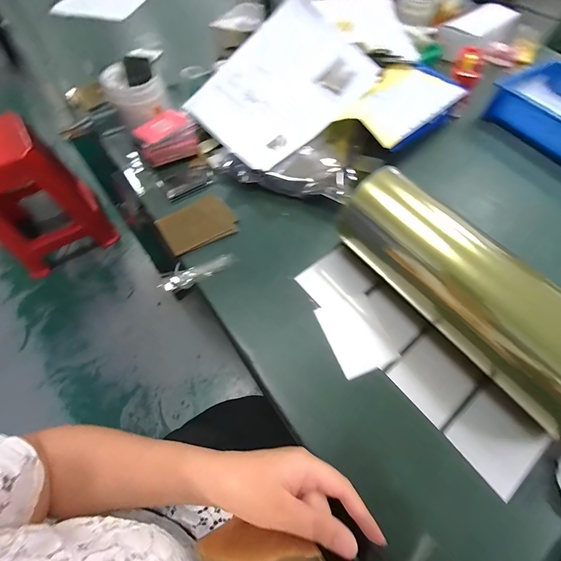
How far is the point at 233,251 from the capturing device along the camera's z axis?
45.3cm

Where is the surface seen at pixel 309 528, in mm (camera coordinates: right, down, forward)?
(23, 192, 217)

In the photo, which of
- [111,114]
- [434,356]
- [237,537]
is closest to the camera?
[237,537]

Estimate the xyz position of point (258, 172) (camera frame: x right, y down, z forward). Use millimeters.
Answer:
(-38, -183, 477)

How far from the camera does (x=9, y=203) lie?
4.446ft

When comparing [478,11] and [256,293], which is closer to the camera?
[256,293]

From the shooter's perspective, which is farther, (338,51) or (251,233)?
(338,51)

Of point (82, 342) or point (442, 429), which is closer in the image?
point (442, 429)

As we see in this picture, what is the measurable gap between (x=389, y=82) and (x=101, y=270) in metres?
1.31

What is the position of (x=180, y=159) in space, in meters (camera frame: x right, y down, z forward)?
(-0.187, -0.227, 0.525)

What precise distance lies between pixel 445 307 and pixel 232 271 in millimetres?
327

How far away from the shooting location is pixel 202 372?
1.06 m

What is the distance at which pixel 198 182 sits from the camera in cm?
50.3

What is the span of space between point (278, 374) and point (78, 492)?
29.0 cm

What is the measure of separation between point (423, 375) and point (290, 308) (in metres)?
0.22

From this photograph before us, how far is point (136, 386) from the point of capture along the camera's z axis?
3.350 feet

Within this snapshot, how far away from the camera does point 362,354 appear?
370 millimetres

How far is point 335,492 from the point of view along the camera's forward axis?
0.789ft

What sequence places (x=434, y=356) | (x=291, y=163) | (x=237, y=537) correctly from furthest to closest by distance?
1. (x=291, y=163)
2. (x=434, y=356)
3. (x=237, y=537)

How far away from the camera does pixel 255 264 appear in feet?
1.54

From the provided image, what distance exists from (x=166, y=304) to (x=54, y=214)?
88.0 cm

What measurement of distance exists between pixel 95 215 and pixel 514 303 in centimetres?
147.6

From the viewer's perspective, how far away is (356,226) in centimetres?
41.5
